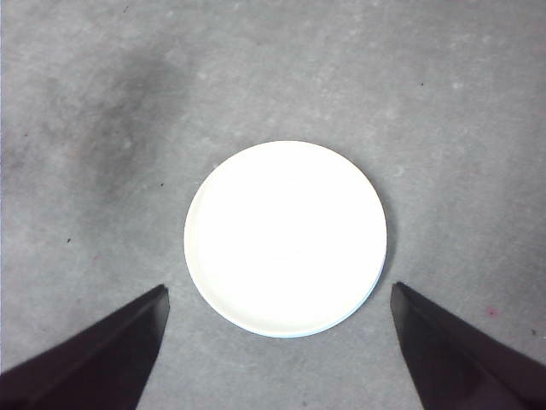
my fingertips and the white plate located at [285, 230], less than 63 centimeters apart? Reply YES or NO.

YES

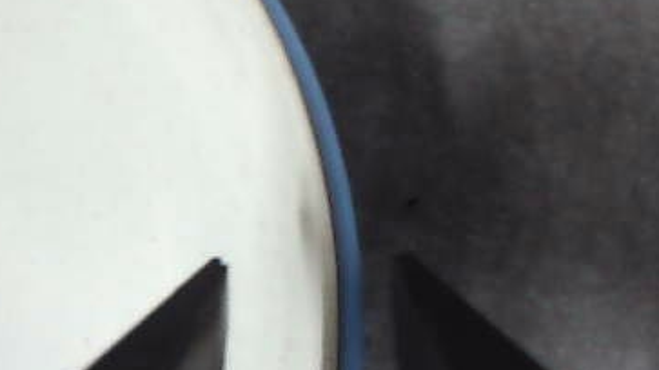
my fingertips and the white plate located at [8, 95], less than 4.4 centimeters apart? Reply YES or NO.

NO

